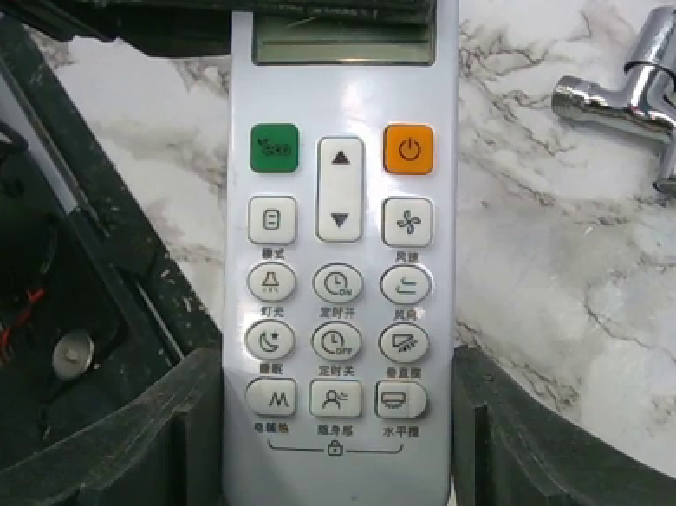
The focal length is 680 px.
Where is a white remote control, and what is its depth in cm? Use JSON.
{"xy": [342, 142], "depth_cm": 13.4}
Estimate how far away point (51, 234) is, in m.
0.430
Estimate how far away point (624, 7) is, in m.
0.346
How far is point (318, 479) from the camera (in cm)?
13.1
